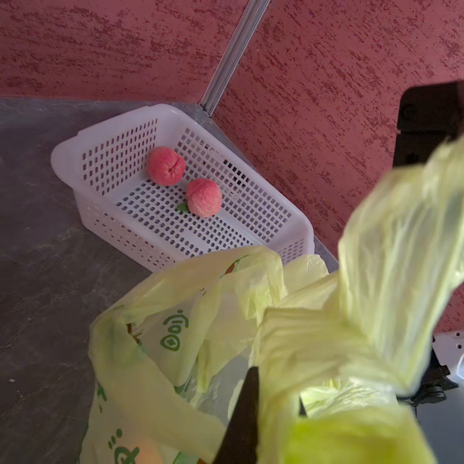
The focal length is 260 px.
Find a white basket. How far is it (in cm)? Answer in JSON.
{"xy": [257, 203], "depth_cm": 52.4}
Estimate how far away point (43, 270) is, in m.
0.30
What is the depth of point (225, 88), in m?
0.79
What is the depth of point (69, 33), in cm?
40.9
